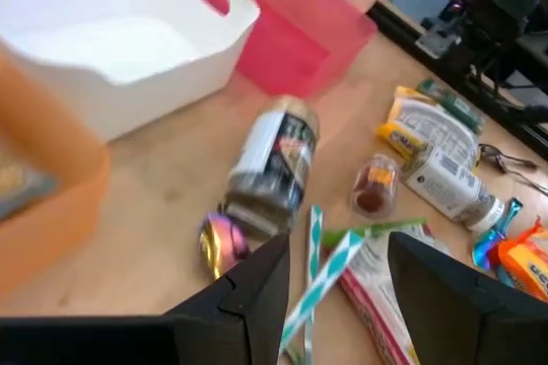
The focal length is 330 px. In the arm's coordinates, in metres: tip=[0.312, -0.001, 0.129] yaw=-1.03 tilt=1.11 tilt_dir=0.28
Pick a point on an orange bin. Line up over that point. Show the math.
Orange bin: pixel (24, 120)
Going straight down, the gripper lands at: (222, 342)
Error right in the image ≈ -0.145 m
Error up in the image ≈ 0.098 m
Image right, in the arm's axes = (cos(yaw), sin(yaw)) = (cos(-1.03), sin(-1.03)) = (0.515, -0.857)
Image up, in the arm's axes = (-sin(yaw), cos(yaw)) = (0.857, 0.515)
Move = error right * image right + error up * image up = -0.145 * (0.515, -0.857) + 0.098 * (0.857, 0.515) = (0.009, 0.175) m
Target = tip + move = (0.312, -0.001) + (0.009, 0.175) = (0.321, 0.174) m
Length of the move = sqrt(0.009^2 + 0.175^2) = 0.175 m
Already lined up (within 0.02 m)? 0.175 >= 0.02, so no
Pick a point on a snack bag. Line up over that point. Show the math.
Snack bag: pixel (543, 270)
Going straight down, the gripper lands at: (222, 342)
Error right in the image ≈ 0.300 m
Error up in the image ≈ 0.089 m
Image right, in the arm's axes = (cos(yaw), sin(yaw)) = (cos(-1.03), sin(-1.03)) = (0.515, -0.857)
Image up, in the arm's axes = (-sin(yaw), cos(yaw)) = (0.857, 0.515)
Move = error right * image right + error up * image up = 0.300 * (0.515, -0.857) + 0.089 * (0.857, 0.515) = (0.231, -0.211) m
Target = tip + move = (0.312, -0.001) + (0.231, -0.211) = (0.543, -0.212) m
Length of the move = sqrt(0.231^2 + (-0.211)^2) = 0.313 m
Already lined up (within 0.02 m)? 0.313 >= 0.02, so no
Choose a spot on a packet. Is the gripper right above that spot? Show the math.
Packet: pixel (419, 125)
Going straight down, the gripper lands at: (222, 342)
Error right in the image ≈ 0.179 m
Error up in the image ≈ 0.245 m
Image right, in the arm's axes = (cos(yaw), sin(yaw)) = (cos(-1.03), sin(-1.03)) = (0.515, -0.857)
Image up, in the arm's axes = (-sin(yaw), cos(yaw)) = (0.857, 0.515)
Move = error right * image right + error up * image up = 0.179 * (0.515, -0.857) + 0.245 * (0.857, 0.515) = (0.302, -0.027) m
Target = tip + move = (0.312, -0.001) + (0.302, -0.027) = (0.614, -0.028) m
Length of the move = sqrt(0.302^2 + (-0.027)^2) = 0.303 m
Lined up (within 0.02 m)? 0.303 >= 0.02, so no
